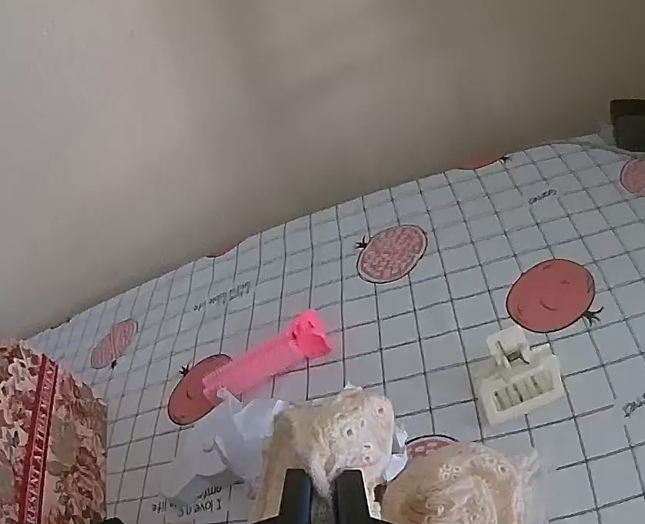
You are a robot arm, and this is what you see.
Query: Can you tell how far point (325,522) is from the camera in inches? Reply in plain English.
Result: The camera is 4.1in from point (325,522).
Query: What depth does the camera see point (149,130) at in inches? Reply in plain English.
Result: 18.2in, roughly.
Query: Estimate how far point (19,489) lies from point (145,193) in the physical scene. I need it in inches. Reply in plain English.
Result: It comes to 13.9in.
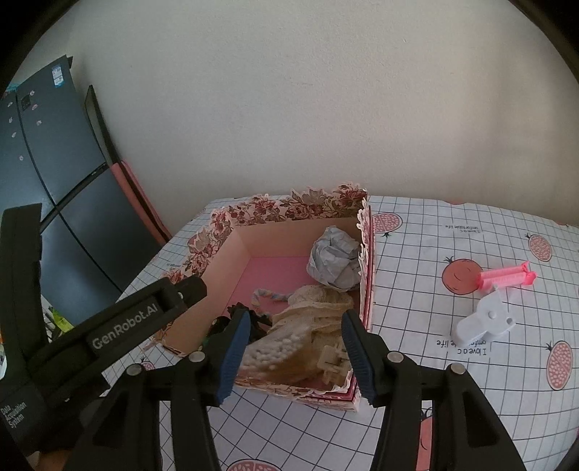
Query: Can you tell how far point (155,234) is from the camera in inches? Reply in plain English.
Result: The camera is 47.2in from point (155,234).
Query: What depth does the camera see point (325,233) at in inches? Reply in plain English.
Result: 10.8in, roughly.
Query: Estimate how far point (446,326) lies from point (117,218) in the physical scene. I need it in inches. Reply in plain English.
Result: It comes to 54.6in.
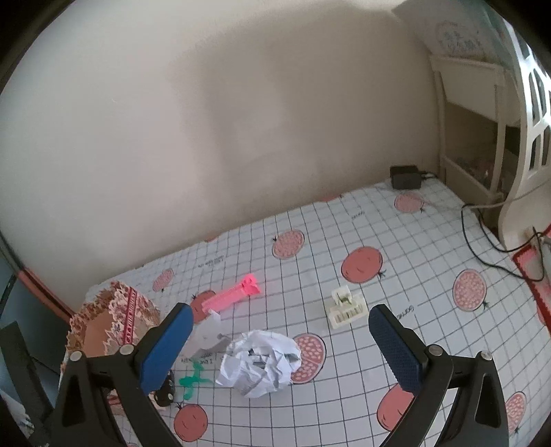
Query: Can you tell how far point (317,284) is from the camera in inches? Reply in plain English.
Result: The camera is 11.7in from point (317,284).
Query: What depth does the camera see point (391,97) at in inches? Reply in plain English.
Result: 12.7in, roughly.
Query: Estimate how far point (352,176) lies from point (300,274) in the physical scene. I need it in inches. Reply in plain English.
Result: It comes to 10.8in.
